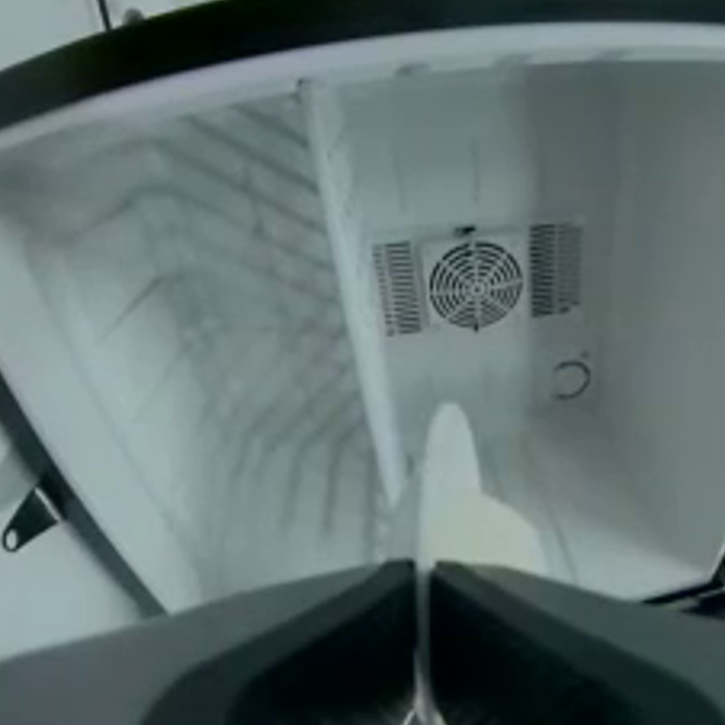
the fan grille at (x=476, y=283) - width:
7.7 centimetres
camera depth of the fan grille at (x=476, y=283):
40.5 centimetres
